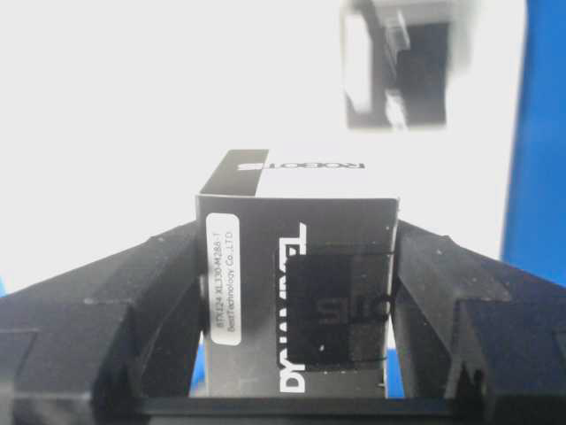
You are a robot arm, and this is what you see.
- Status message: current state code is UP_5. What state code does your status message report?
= The status message reports the state code UP_5.
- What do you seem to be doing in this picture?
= I seem to be reaching towards a blurry dark object on a white surface, though the exact task isn't clear.
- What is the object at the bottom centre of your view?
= It is a black Dynamixel servo motor with white lettering and a small white label.
- Please tell me the depth of pixel (277, 271) as seen from the camera. Measure in centimeters.
= 13.5
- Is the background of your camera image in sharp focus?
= No, the background is blurry, while the nearer parts at the bottom look sharper.
- Is the small black box at (297, 266) less than 6 cm out from the lens?
= No.
